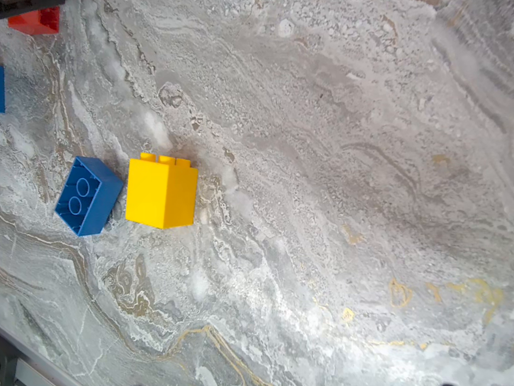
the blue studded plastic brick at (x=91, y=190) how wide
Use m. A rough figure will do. Maybe 0.04m.
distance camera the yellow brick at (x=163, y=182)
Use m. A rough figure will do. Its depth is about 0.20m.
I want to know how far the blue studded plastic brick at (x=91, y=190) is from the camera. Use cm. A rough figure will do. Somewhere near 24cm.
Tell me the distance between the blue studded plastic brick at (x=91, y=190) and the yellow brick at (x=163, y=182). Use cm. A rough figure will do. I get 8cm.
